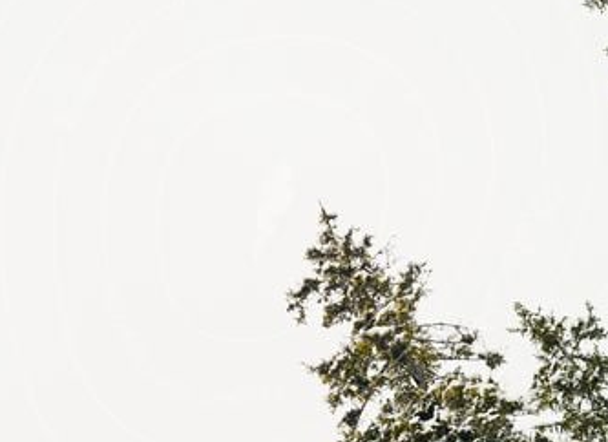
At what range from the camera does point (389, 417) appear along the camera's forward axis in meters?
10.9

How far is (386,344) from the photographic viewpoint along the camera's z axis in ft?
38.0

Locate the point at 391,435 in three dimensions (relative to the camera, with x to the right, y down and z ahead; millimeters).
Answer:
(1287, 3197, 10576)

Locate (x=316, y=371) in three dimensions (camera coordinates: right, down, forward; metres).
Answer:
(0.20, 2.54, 11.91)

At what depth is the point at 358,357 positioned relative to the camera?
11.6 meters

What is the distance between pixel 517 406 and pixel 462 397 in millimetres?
941

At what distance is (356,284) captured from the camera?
12.4m

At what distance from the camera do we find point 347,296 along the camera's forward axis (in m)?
12.6

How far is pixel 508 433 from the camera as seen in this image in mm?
10679

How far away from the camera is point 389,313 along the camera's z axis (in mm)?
11764

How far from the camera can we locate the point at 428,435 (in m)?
10.2

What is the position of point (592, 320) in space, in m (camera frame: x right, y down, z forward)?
(5.54, 1.96, 14.07)

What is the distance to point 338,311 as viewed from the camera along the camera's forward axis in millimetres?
12695
